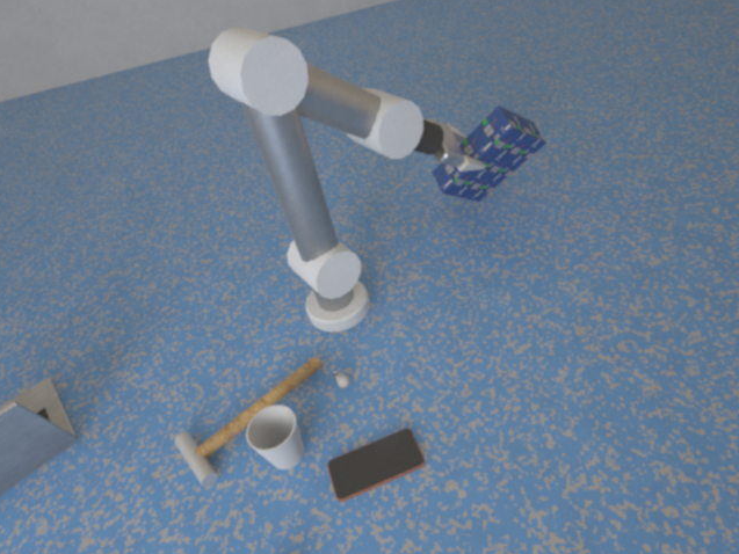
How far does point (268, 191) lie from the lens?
148.0cm

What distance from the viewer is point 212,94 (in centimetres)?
224.3

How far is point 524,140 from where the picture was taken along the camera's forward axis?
3.399 ft

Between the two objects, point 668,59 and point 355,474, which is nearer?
point 355,474

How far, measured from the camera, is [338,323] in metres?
0.975

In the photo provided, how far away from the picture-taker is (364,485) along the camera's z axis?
0.736m

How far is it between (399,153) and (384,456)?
1.722ft

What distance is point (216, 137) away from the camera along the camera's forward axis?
1.866 metres

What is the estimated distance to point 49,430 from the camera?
0.840m

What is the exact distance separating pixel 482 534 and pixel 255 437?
0.374m

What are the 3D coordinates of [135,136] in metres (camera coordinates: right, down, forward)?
(-0.976, -0.588, 2.031)

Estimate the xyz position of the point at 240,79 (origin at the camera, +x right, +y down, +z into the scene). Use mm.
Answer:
(-170, -262, 642)

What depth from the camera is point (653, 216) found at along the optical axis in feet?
3.506

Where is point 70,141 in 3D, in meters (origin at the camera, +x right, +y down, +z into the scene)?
(-1.296, -0.585, 2.121)

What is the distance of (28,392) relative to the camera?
1022 millimetres

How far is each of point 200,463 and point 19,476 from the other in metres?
0.348

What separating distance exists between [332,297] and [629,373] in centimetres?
54.7

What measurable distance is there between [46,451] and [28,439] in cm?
6.6

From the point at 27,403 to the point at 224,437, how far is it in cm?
47.7
